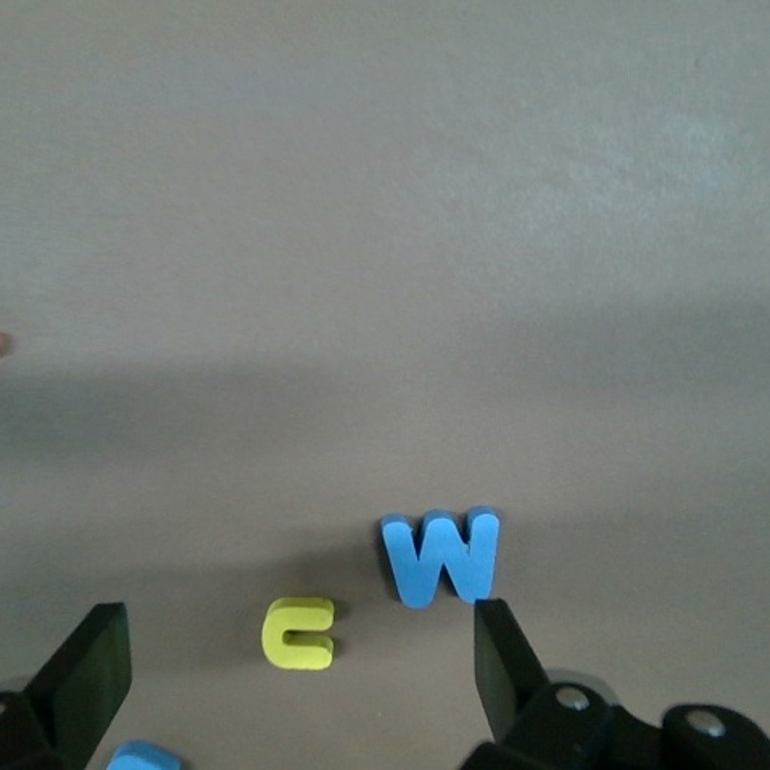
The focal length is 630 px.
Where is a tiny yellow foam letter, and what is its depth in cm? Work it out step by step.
Position in the image: (298, 632)
Edges: (296, 669), (299, 596)
Size in pixels = √((299 - 296)² + (669 - 596)²) = 73 px
Actual size ≈ 2.5 cm
Distance = focal length · actual size / size in pixels = 630 · 2.5 / 73 = 21.6 cm
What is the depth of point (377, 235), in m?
0.200
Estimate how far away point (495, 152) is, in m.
0.196
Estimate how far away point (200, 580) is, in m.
0.217
